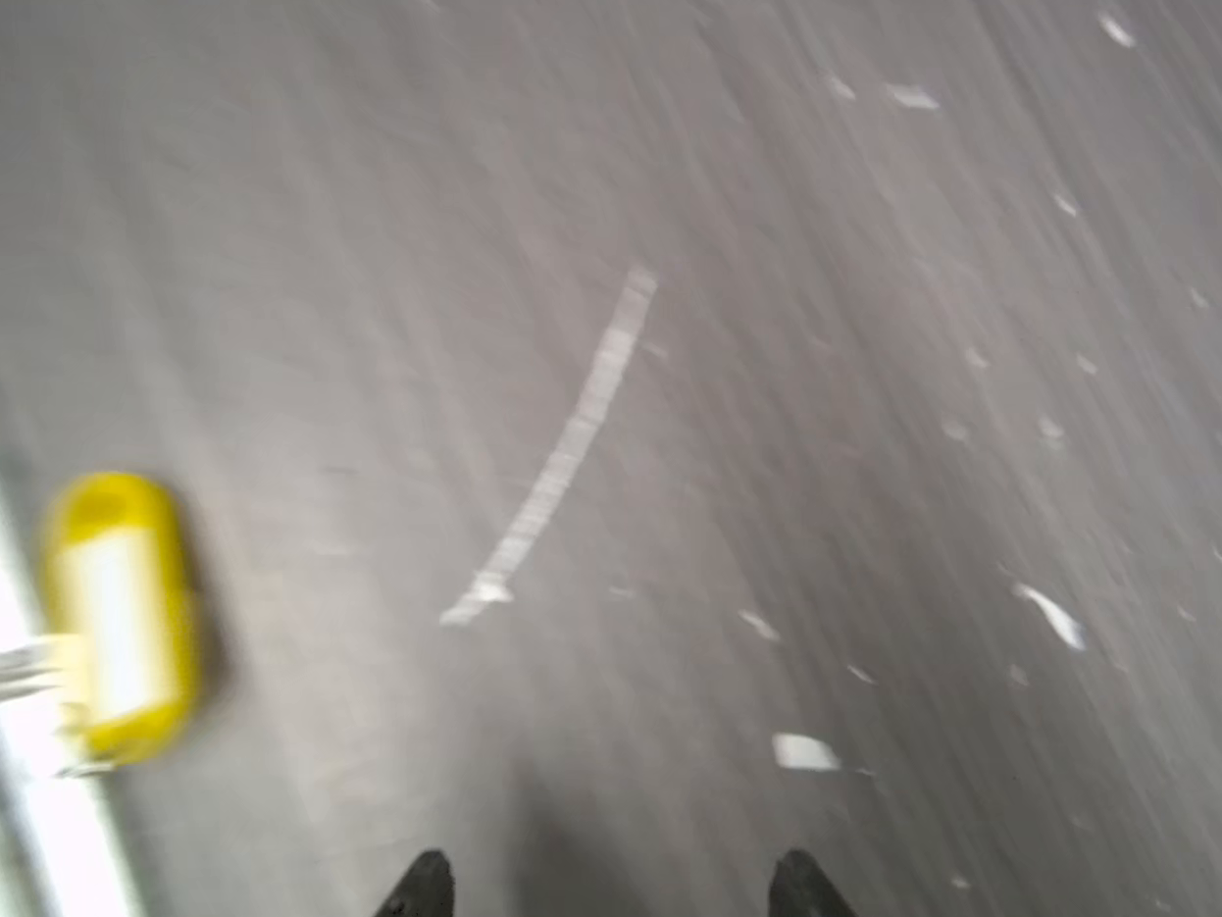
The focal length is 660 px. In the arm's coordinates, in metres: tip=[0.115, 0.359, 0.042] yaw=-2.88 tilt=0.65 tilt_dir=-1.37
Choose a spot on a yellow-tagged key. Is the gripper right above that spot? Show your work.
Yellow-tagged key: pixel (120, 599)
Spot straight below the gripper: (600, 822)
Offset right in the image ≈ -0.089 m
Offset up in the image ≈ 0.039 m
Image right, in the arm's axes = (cos(yaw), sin(yaw)) = (cos(-2.88), sin(-2.88)) = (-0.966, -0.259)
Image up, in the arm's axes = (-sin(yaw), cos(yaw)) = (0.259, -0.966)
Move = offset right · image right + offset up · image up = -0.089 · (-0.966, -0.259) + 0.039 · (0.259, -0.966) = (0.096, -0.015) m
Goal = tip + move = (0.115, 0.359) + (0.096, -0.015) = (0.211, 0.344) m
Distance to move = √(0.096² + (-0.015)²) = 0.097 m
Lined up (within 0.02 m)? 0.097 ≥ 0.02, so no
